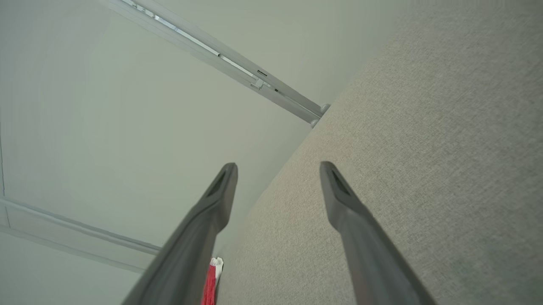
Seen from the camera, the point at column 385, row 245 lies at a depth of 6.5cm.
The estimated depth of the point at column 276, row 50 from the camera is 63.5cm.
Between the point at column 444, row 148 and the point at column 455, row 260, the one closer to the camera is the point at column 455, row 260.
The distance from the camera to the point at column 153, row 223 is 96.0cm.
